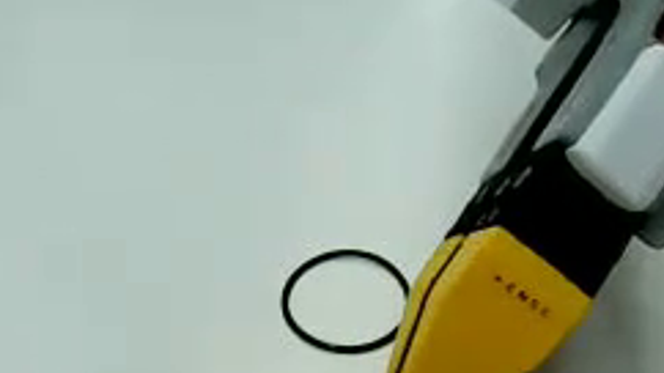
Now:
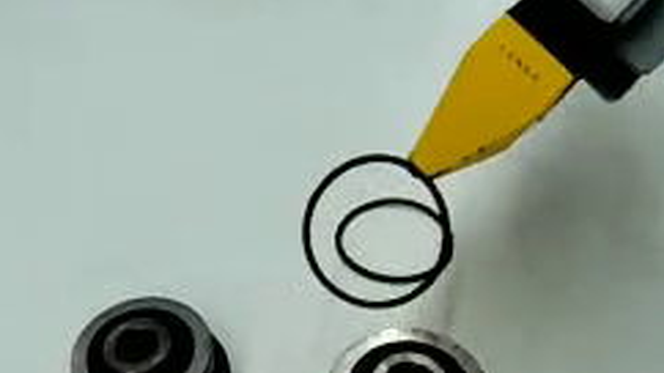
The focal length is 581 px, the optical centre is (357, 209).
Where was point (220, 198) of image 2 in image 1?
[156, 260]
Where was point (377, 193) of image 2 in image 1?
[326, 246]
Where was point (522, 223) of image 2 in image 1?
hidden
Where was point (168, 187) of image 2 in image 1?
[100, 249]
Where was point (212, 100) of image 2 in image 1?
[146, 140]
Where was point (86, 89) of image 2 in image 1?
[14, 131]
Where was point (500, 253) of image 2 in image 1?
hidden
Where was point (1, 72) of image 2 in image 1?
out of view
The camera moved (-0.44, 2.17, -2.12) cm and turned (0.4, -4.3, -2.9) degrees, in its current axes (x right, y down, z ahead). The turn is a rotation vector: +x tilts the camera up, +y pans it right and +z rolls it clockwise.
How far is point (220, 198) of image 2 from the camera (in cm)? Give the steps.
Same point in image 1: (156, 260)
Lens distortion: too large to triangulate
Depth by eye ≈ 23.3 cm
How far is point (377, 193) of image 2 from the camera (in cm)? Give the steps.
Same point in image 1: (326, 246)
Lens distortion: small
With the camera's turn undone = (326, 246) rotated by (-0.4, 4.3, 2.9) degrees = (368, 250)
Shift in y = 250 - 193 = 57 px
Pixels from centre = 250 - 209 = 41 px
Depth = (focal length * move down - pixels from centre * move ahead) / shift = (581 * 2.17 - 41 * (-2.12)) / 57 = (1260.77 - (-86.92)) / 57 = 1347.69 / 57 = 23.6 cm
